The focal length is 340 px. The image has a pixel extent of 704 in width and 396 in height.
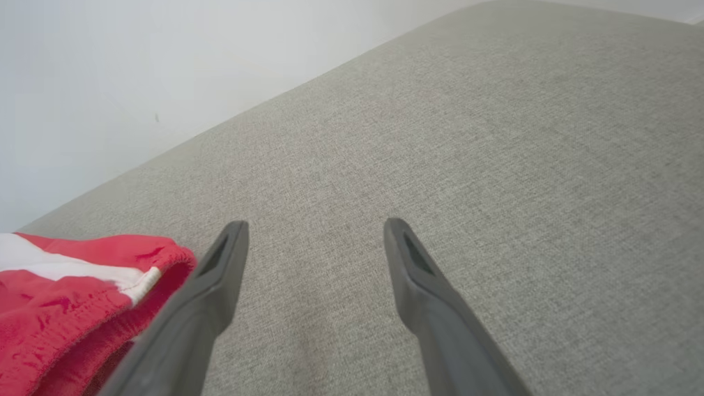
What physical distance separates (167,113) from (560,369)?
0.586 meters

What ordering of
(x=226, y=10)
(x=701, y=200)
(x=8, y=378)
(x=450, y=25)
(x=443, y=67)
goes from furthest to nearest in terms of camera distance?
(x=226, y=10) > (x=450, y=25) > (x=443, y=67) > (x=701, y=200) > (x=8, y=378)

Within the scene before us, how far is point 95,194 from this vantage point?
34.2cm

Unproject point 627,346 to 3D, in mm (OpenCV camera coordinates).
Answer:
(88, 47, 108)

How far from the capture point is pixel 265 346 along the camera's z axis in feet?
0.459

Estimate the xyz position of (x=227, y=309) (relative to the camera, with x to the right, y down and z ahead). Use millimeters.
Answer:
(-32, 29, 84)

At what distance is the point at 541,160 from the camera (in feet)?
0.570

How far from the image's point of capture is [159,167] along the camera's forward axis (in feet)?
1.089

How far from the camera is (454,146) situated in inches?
7.86

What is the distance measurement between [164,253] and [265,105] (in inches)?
9.38

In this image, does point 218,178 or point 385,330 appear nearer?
point 385,330

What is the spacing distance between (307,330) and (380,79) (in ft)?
0.764

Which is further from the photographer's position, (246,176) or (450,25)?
(450,25)

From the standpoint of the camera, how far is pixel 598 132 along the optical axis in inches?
7.01

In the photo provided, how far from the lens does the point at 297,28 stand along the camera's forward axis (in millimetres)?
523

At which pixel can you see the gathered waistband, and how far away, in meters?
(56,314), 0.132 meters

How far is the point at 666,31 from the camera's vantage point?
0.796ft

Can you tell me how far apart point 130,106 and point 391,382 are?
56.9cm
